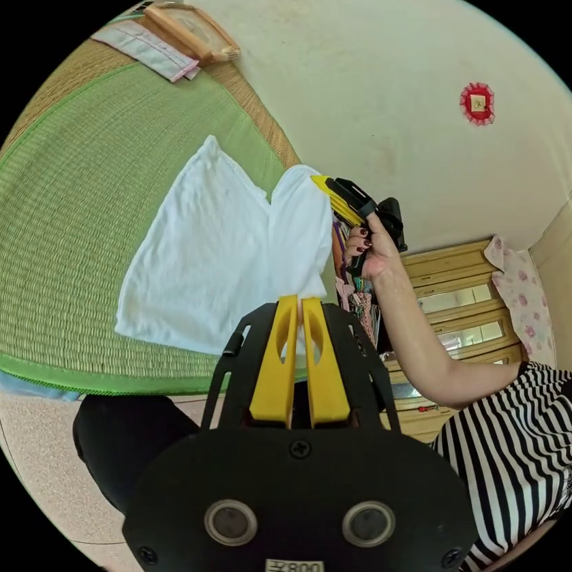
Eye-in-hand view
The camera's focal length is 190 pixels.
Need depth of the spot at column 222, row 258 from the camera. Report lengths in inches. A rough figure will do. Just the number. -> 13
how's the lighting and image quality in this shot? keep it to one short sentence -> it's brightly and evenly lit, with strong fisheye distortion and dark corners.
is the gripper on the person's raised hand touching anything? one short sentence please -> yes, its yellow tips are at the edge of the white cloth.
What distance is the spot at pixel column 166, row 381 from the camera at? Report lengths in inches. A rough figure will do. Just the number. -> 7
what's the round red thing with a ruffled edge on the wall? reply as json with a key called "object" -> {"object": "wall decoration"}
